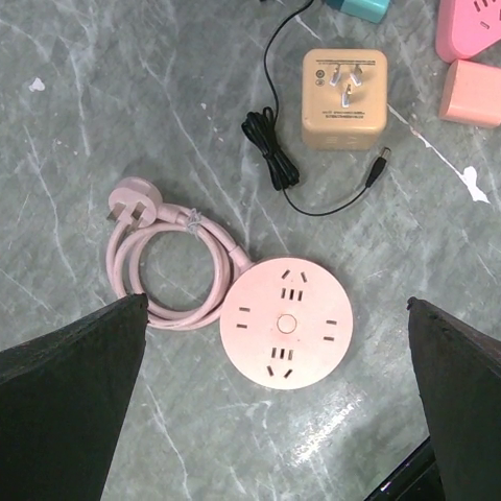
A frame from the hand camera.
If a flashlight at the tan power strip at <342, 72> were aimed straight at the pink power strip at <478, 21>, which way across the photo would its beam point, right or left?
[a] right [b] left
[a] right
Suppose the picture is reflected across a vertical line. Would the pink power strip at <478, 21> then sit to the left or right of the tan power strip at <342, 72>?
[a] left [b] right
[a] left
